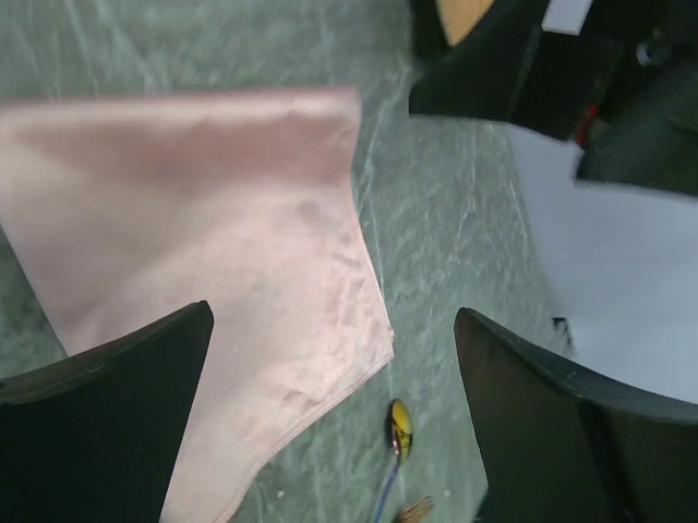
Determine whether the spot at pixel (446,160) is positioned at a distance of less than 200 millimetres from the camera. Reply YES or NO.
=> NO.
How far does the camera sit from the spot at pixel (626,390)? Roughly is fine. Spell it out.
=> Seventy-nine millimetres.
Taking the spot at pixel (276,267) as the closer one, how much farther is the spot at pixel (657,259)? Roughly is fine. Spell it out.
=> Three hundred sixty millimetres.
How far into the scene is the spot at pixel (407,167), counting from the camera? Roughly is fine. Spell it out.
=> Four hundred fifty-one millimetres.
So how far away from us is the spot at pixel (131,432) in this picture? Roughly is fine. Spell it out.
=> Ninety-seven millimetres.
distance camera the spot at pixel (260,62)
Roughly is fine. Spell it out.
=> Three hundred fifteen millimetres.
